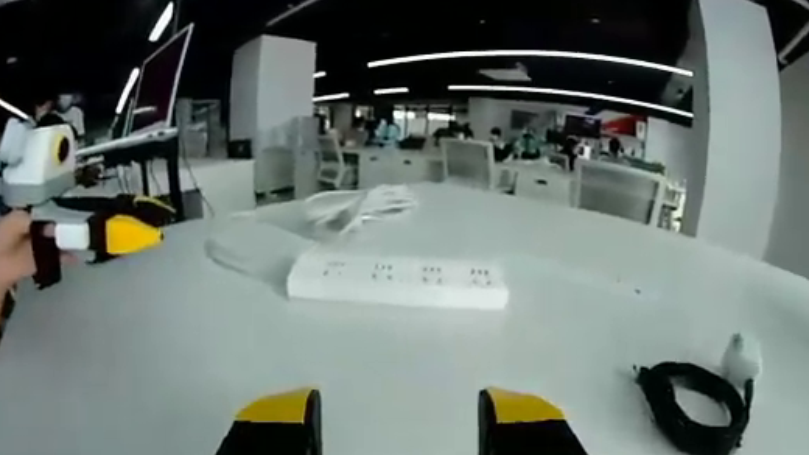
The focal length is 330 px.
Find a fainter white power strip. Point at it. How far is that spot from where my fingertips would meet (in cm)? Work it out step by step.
Where the fingertips would meet: at (429, 384), depth ~ 12.8 cm
Fainter white power strip: at (335, 276), depth ~ 29.3 cm
Forward = object depth - fingertip depth = 29.3 - 12.8 = 16.5 cm
Right of the fingertips ~ -7.2 cm
Down from the fingertips ~ -3.2 cm
Total distance = sqrt(forward**2 + right**2 + down**2) = sqrt(16.5**2 + (-7.2)**2 + (-3.2)**2) = 18.3 cm
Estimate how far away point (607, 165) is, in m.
1.16
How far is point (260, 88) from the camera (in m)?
3.44
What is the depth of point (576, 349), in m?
0.23
